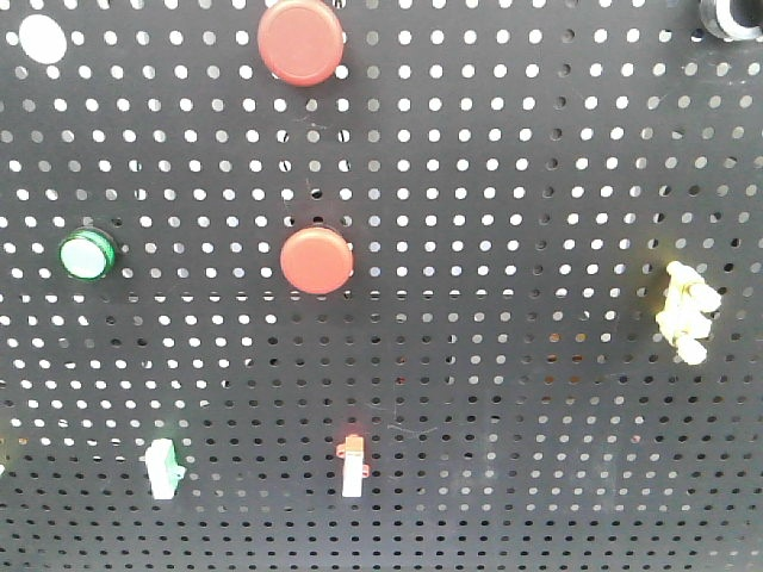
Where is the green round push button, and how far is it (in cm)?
(87, 254), 32.1 cm
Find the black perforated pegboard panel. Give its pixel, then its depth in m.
(304, 285), 0.319 m
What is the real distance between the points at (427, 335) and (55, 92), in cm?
24.0
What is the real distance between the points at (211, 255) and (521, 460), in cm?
25.0
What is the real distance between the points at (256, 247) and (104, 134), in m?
0.10
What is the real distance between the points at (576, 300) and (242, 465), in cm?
24.8
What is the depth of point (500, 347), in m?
0.36
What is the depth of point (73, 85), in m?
0.29
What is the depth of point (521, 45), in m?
0.29
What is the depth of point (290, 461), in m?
0.41
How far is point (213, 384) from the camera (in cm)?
37.3
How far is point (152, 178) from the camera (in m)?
0.32
